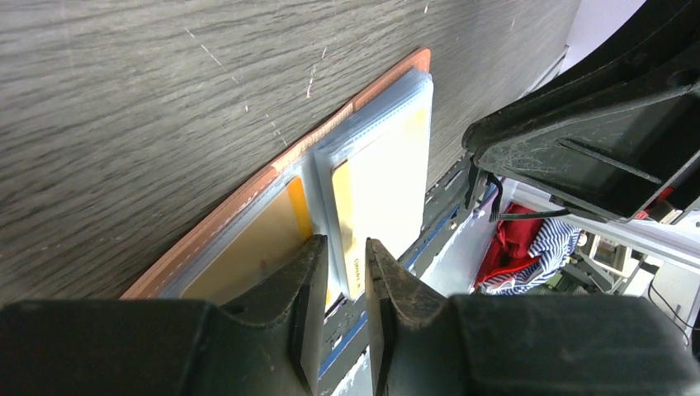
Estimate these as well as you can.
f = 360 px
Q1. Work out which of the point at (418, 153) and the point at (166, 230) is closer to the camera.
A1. point at (166, 230)

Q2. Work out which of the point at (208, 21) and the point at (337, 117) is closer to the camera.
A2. point at (208, 21)

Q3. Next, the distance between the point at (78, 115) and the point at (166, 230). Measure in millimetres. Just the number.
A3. 35

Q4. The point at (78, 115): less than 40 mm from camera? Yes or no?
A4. No

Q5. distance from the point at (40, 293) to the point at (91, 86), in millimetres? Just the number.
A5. 44

